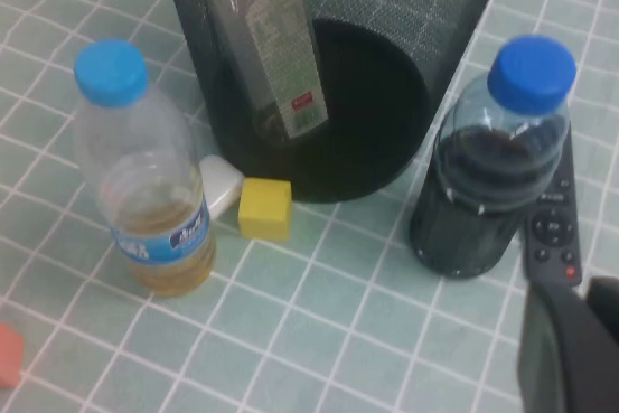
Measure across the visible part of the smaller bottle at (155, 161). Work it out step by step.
Actual size ≈ 6.5 cm
Opposite edges: (90, 187), (192, 147)
Size in the image = sqrt((192 - 90)^2 + (187 - 147)^2) = 110 px
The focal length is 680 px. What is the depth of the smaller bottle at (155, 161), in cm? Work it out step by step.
Distance = focal length * actual size / size in the image = 680 * 6.5 / 110 = 40.2 cm
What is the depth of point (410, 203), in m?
0.62
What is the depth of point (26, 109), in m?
0.70
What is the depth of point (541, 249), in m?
0.56
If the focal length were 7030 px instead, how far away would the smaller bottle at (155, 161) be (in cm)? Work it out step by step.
Distance = focal length * actual size / size in the image = 7030 * 6.5 / 110 = 415.4 cm
